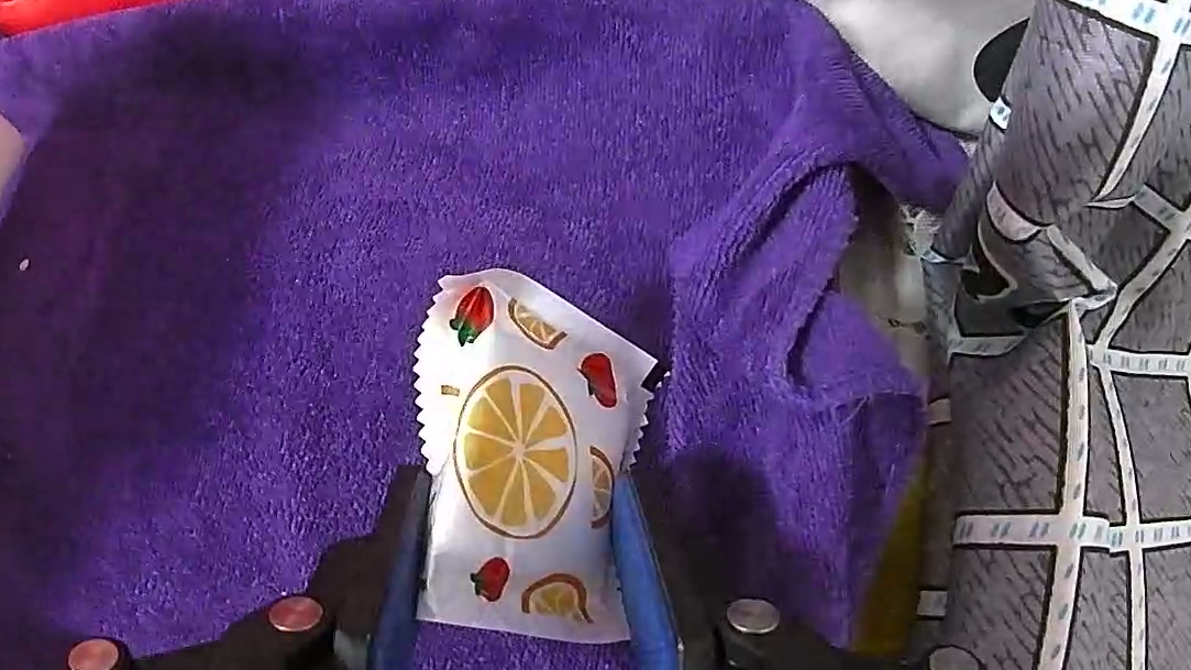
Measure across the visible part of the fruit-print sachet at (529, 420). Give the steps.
True span: about 6.8 cm
Opposite edges: (506, 631), (544, 287)
Apparent span = sqrt((544 - 506)^2 + (631 - 287)^2) = 346 px
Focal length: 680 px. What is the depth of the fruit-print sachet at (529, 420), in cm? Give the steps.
Depth = focal length * true span / apparent span = 680 * 6.8 / 346 = 13.4 cm
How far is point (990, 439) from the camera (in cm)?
10.5
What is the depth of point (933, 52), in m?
0.131
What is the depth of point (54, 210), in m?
0.194
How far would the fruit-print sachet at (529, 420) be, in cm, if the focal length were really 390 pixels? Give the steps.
Depth = focal length * true span / apparent span = 390 * 6.8 / 346 = 7.7 cm
